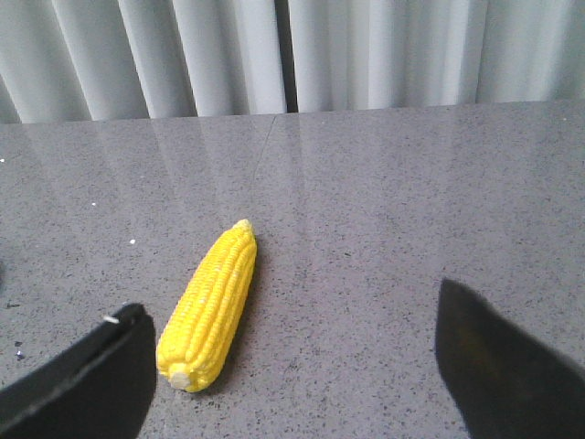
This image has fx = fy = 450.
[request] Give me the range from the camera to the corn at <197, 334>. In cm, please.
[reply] 31.3 centimeters
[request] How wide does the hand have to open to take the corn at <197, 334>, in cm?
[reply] 4.9 centimeters
